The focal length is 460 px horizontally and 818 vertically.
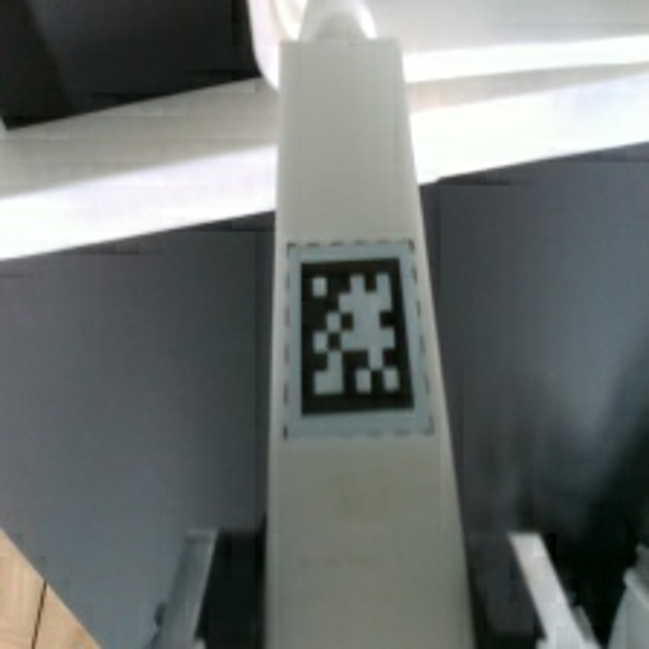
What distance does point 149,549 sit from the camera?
1.339 feet

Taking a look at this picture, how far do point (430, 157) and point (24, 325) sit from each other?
24.5 centimetres

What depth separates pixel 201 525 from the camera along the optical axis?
392 mm

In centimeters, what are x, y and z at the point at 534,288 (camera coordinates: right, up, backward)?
(12.4, 1.1, -27.7)

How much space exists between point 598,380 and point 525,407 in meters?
0.048

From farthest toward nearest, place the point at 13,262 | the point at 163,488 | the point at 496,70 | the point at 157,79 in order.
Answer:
the point at 163,488 → the point at 13,262 → the point at 157,79 → the point at 496,70

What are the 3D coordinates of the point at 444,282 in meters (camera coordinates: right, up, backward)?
(0.069, 0.012, -0.272)

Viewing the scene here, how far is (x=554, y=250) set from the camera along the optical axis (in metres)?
0.264

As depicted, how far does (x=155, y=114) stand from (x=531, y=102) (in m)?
0.163

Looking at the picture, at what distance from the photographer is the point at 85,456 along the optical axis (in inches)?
13.39

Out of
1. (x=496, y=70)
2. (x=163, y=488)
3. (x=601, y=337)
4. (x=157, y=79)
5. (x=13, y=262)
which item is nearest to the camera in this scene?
(x=496, y=70)

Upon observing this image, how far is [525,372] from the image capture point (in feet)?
1.024

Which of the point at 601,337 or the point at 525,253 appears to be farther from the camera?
the point at 601,337

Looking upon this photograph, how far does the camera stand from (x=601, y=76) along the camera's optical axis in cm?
18.6

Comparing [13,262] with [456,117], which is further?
[13,262]

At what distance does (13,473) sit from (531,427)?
0.390 m

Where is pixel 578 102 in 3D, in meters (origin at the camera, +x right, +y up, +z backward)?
(0.102, 0.050, -0.189)

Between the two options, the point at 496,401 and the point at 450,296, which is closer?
the point at 450,296

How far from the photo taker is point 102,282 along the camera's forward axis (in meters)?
0.264

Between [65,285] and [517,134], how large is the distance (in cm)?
24.4

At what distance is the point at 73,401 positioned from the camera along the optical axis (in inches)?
12.26

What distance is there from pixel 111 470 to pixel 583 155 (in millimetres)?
337

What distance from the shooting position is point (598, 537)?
423 mm
